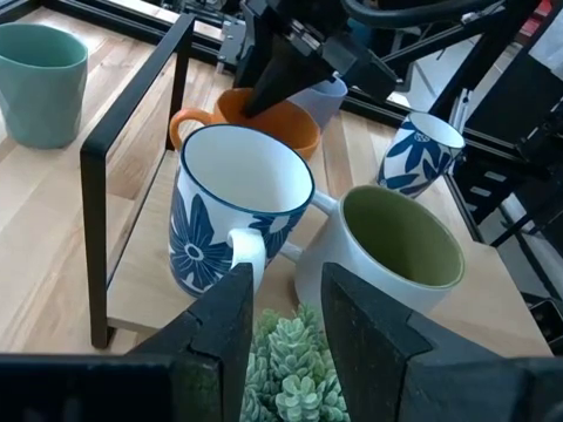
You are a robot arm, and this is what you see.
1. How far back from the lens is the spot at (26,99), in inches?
13.3 in
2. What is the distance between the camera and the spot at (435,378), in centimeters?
5.3 cm
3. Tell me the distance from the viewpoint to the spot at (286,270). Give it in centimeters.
32.8 cm
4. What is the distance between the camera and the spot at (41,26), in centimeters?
37.1 cm
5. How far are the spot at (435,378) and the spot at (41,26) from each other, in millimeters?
465 mm
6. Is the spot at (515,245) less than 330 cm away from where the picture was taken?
yes
